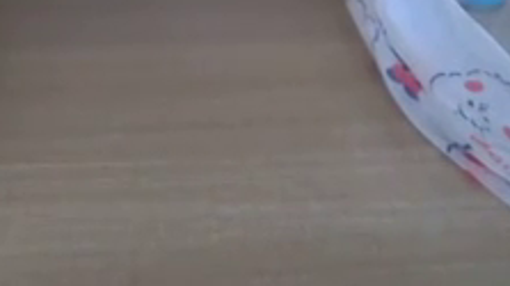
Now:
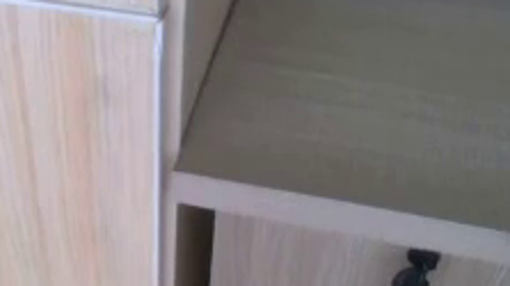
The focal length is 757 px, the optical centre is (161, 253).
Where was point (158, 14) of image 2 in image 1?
out of view
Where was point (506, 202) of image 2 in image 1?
[233, 280]
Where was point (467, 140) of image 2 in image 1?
[184, 211]
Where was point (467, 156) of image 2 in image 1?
[186, 231]
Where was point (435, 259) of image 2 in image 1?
out of view
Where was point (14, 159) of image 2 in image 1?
out of view
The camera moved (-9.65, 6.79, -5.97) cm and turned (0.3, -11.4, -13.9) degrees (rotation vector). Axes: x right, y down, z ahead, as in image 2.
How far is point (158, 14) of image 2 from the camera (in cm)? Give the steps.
In image 1: out of view, so can't triangulate
Estimated depth ≈ 40.6 cm
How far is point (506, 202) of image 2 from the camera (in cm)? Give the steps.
In image 1: (233, 280)
Lens distortion: small
With the camera's turn undone = (233, 280) rotated by (-0.3, 11.4, 13.9) degrees = (379, 321)
Disparity in x = 379 - 506 = -127 px
Pixels from centre = 379 - 161 = 218 px
Depth = (focal length × move right - pixels from centre × move ahead) / disparity = (757 × (-9.65) - 218 × (-5.97)) / (-127) = (-7305.05 - (-1301.46)) / (-127) = -6003.59 / (-127) = 47.3 cm
